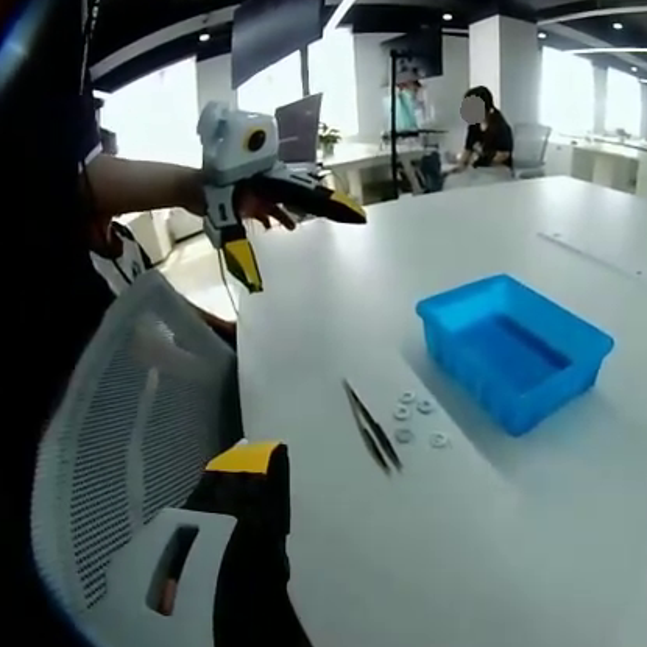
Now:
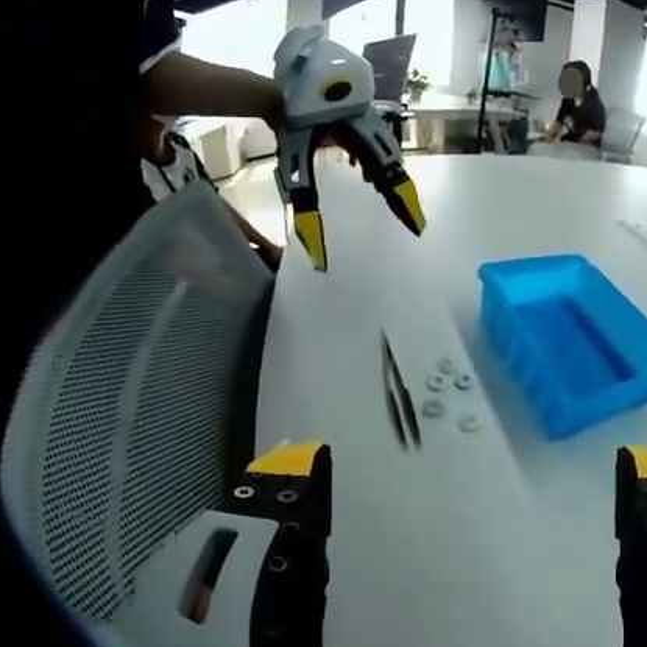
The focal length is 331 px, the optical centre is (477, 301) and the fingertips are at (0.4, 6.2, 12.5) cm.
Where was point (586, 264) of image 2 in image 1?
[512, 281]
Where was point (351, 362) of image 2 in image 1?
[322, 409]
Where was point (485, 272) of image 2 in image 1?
[422, 308]
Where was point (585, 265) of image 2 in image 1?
[511, 283]
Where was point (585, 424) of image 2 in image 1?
[539, 418]
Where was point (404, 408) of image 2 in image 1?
[379, 440]
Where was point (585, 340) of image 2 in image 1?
[525, 347]
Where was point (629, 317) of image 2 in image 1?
[559, 318]
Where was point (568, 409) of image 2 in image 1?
[520, 408]
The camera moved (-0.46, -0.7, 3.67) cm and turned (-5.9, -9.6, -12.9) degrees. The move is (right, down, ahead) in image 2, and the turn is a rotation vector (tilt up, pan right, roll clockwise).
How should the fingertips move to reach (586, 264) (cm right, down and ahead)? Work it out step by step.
Match in image 1: (512, 281)
Lens distortion: too large to triangulate
Depth by eye ~ 32.8 cm
Right of the camera ~ 11.3 cm
Down from the camera ~ -3.9 cm
From the fingertips = (right, down, depth) - fingertips = (11.3, -3.9, 32.8) - (0.4, 6.2, 12.5) = (10.9, -10.1, 20.3) cm
Between the fingers? no
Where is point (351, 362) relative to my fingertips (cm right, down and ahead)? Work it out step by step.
Match in image 1: (322, 409)
Lens distortion: too large to triangulate
Depth by eye ~ 26.7 cm
Right of the camera ~ -10.9 cm
Down from the camera ~ 5.2 cm
From the fingertips = (right, down, depth) - fingertips = (-10.9, 5.2, 26.7) - (0.4, 6.2, 12.5) = (-11.3, -1.0, 14.2) cm
Between the fingers? no
